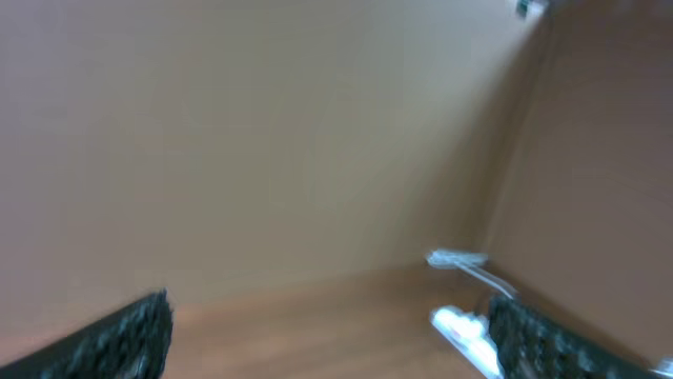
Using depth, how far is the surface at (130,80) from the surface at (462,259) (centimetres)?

97.9 centimeters.

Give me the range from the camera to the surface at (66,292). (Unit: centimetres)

58.7 centimeters.

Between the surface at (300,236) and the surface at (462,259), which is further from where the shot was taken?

The surface at (462,259).

